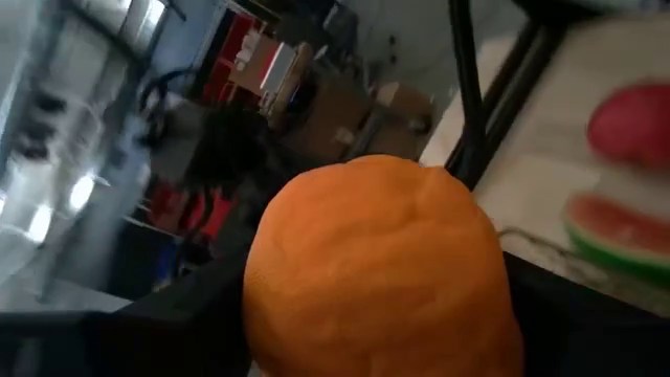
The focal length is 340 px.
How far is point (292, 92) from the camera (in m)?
2.124
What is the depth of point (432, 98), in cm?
245.2
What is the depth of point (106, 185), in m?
3.899
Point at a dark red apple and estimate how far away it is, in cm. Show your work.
Pixel: (629, 125)
Endpoints: (628, 87), (628, 162)
Apparent size = 162 − 87 = 75 px
True size ≈ 6.9 cm
Depth = focal length × true size / apparent size = 340 × 6.9 / 75 = 31.3 cm
